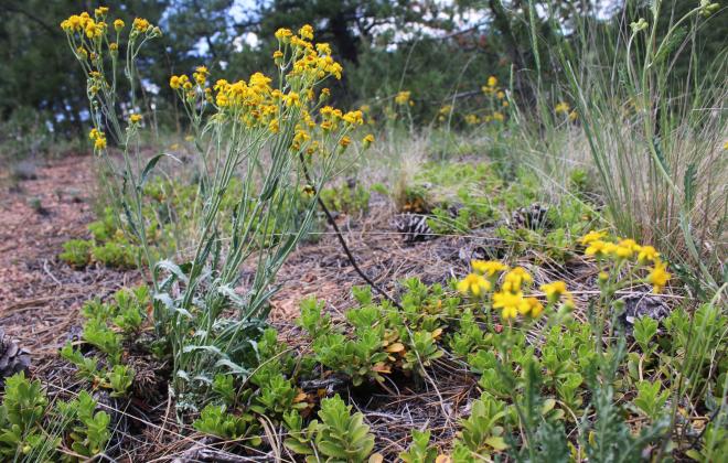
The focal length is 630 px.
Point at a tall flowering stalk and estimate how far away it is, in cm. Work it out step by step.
Pixel: (227, 151)
Edges: (197, 399), (224, 82)
Apparent size = √((224 - 197)² + (399 - 82)²) = 318 px
Real size ≈ 36.5 cm
Distance = focal length × real size / apparent size = 630 × 36.5 / 318 = 72.3 cm
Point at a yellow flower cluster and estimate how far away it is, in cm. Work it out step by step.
Pixel: (280, 99)
Edges: (170, 79), (362, 112)
Apparent size = √((362 - 170)² + (112 - 79)²) = 195 px
Real size ≈ 22.0 cm
Distance = focal length × real size / apparent size = 630 × 22.0 / 195 = 71.1 cm
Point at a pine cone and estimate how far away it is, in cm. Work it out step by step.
Pixel: (641, 310)
Edges: (618, 318), (666, 304)
Apparent size = √((666 - 618)² + (318 - 304)²) = 50 px
Real size ≈ 5.9 cm
Distance = focal length × real size / apparent size = 630 × 5.9 / 50 = 74.3 cm
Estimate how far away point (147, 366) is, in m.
0.748
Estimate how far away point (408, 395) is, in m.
0.708
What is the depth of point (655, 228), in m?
0.806
